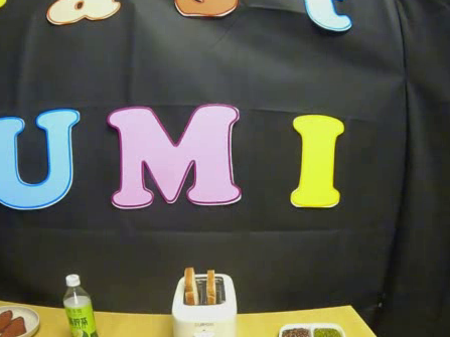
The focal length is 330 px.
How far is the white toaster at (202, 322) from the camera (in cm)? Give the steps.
Physical size ≈ 10.9 cm
Edges: (174, 323), (236, 322)
Size in the image = √((236 - 174)² + (323 - 322)²) = 62 px
Distance from the camera = focal length × physical size / size in the image = 330 × 10.9 / 62 = 58.0 cm
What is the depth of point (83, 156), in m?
0.83
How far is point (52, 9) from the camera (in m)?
0.75
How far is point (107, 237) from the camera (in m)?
0.88
